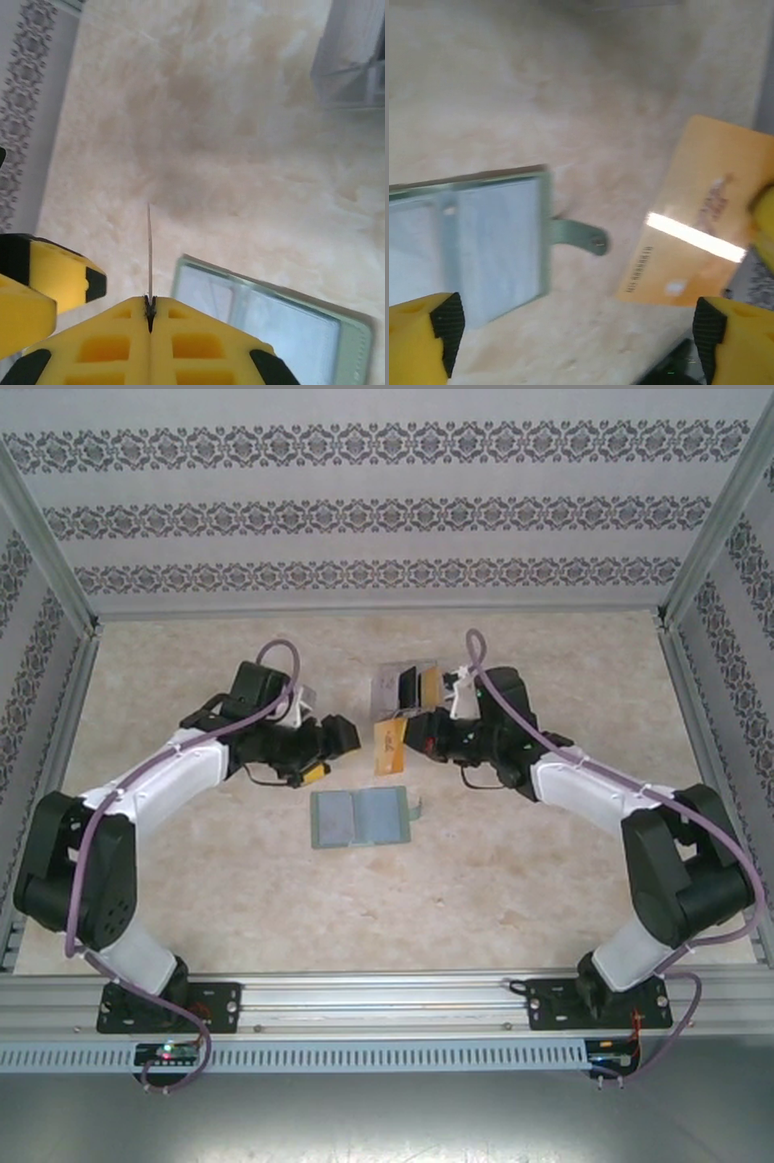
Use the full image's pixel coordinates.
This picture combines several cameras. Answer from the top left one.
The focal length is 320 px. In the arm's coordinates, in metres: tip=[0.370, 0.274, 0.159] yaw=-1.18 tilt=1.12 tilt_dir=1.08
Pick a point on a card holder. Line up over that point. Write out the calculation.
Card holder: pixel (269, 329)
Going straight down, the gripper lands at: (357, 305)
Offset right in the picture ≈ -0.054 m
Offset up in the picture ≈ -0.015 m
Picture right, in the arm's axes = (cos(yaw), sin(yaw)) = (cos(-1.18), sin(-1.18)) = (0.381, -0.925)
Picture up, in the arm's axes = (-sin(yaw), cos(yaw)) = (0.925, 0.381)
Move = offset right × picture right + offset up × picture up = -0.054 × (0.381, -0.925) + (-0.015) × (0.925, 0.381) = (-0.034, 0.044) m
Goal = tip + move = (0.370, 0.274) + (-0.034, 0.044) = (0.336, 0.318) m
Distance to move = √((-0.034)² + 0.044²) = 0.056 m
Lined up to begin with (within 0.02 m)? 0.056 ≥ 0.02, so no
